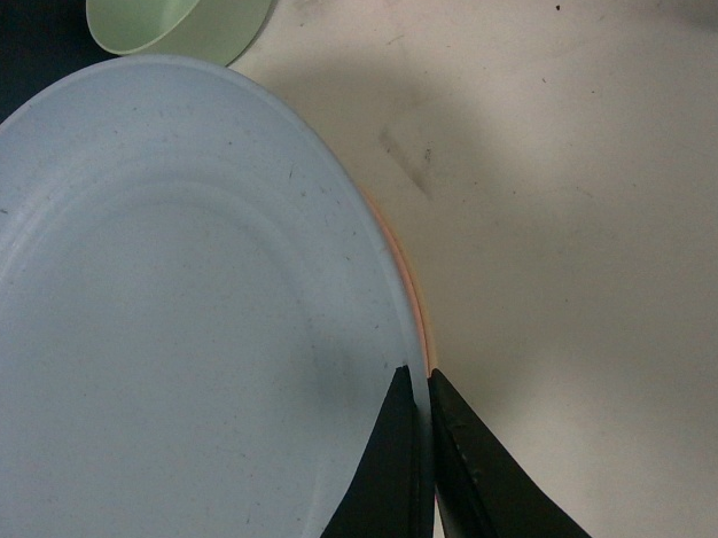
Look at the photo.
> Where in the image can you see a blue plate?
x=188, y=338
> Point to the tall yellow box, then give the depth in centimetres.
I can't see the tall yellow box here.
